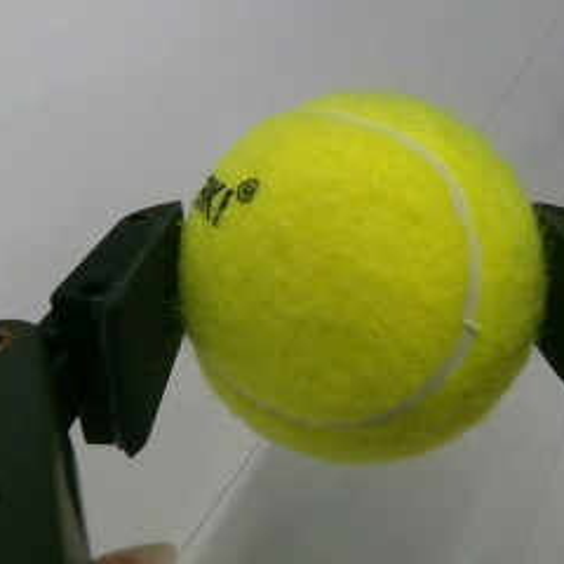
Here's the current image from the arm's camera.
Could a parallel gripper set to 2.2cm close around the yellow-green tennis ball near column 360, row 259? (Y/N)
N
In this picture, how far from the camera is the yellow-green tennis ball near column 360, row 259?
approximately 6.2cm
